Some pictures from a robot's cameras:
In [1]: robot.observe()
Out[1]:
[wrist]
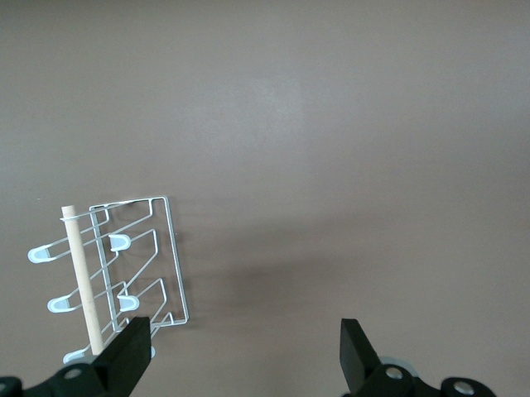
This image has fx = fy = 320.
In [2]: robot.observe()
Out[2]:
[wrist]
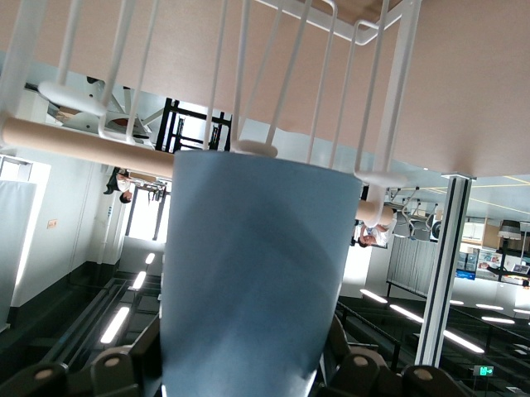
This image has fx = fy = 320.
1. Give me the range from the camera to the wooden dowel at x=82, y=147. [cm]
16.3 cm.
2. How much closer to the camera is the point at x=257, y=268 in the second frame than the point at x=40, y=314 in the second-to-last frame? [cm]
46.2 cm.
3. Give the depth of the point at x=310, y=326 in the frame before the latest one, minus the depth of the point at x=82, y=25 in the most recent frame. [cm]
18.6 cm.
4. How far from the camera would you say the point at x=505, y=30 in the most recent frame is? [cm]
25.7 cm.
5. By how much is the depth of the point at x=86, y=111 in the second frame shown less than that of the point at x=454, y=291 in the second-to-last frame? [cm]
42.9 cm.
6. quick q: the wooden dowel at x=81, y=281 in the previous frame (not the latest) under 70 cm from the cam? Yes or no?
Yes.
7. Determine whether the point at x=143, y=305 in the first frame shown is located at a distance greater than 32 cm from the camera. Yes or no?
Yes.
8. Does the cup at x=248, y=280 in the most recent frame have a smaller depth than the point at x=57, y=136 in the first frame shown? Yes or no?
Yes.
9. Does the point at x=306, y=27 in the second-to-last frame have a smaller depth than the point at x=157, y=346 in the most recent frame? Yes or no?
No.
